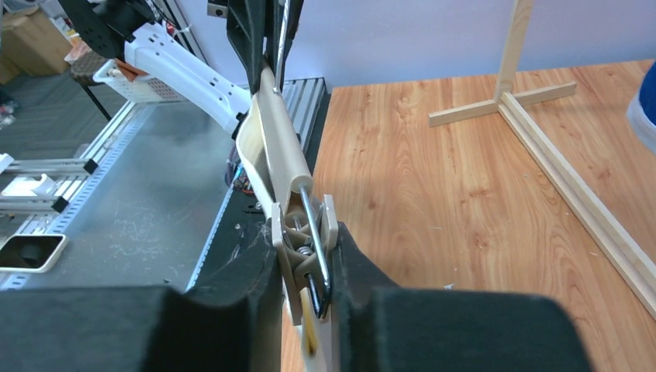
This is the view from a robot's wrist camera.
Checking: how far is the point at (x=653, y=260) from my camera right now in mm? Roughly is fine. 409
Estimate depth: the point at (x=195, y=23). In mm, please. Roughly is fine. 757
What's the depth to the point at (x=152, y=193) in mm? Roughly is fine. 679
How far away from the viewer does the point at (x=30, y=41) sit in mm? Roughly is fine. 3146
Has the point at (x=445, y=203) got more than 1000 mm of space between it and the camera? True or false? False
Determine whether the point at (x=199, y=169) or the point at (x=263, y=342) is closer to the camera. point at (x=263, y=342)
